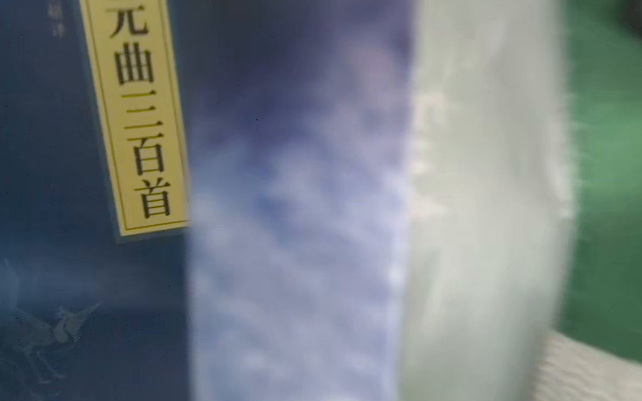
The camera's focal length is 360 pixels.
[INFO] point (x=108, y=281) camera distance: 14 centimetres
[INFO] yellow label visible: yes
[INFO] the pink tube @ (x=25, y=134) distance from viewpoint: not in the image
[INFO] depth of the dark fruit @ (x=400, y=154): not visible
